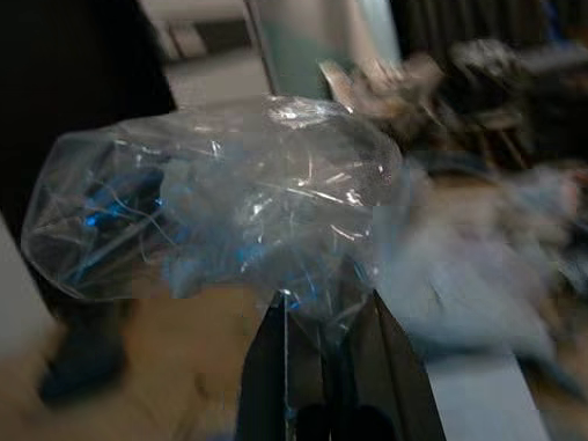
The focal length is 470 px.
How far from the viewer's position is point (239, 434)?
70mm

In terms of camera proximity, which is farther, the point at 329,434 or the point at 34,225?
the point at 34,225

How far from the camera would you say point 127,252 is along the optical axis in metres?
0.115

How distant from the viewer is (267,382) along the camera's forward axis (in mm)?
74

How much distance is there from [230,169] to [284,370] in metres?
0.050

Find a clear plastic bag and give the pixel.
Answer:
[217,199]

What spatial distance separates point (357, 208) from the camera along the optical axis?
9.9cm

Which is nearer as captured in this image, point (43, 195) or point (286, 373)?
point (286, 373)

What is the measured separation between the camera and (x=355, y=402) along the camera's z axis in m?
0.073

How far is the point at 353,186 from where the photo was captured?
104mm

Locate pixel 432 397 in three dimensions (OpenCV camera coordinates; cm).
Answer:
(2.2, 2.8, 7.5)

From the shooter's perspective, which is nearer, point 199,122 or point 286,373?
point 286,373

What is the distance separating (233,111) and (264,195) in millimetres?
39

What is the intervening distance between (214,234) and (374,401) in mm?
48

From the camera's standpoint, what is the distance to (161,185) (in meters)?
0.111

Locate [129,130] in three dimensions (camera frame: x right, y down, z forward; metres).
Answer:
(-0.044, -0.024, 0.124)

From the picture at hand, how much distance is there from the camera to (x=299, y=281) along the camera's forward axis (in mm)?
88
